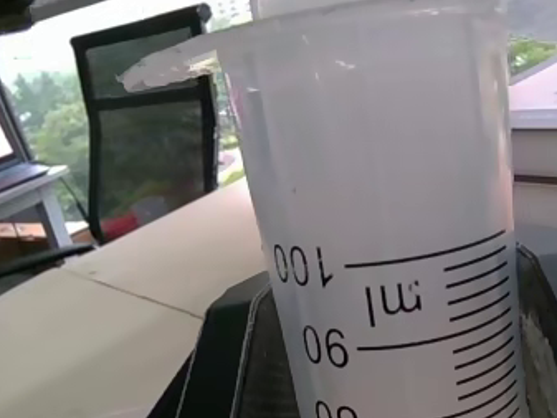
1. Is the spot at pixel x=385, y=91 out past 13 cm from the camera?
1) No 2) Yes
1
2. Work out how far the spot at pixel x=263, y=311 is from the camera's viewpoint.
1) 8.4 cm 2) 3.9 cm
1
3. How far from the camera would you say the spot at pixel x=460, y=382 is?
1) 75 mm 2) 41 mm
1
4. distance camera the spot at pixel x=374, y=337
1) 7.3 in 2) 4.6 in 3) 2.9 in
3
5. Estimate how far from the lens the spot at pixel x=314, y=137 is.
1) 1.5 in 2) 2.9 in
2
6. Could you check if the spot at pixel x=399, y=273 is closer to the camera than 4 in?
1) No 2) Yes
2
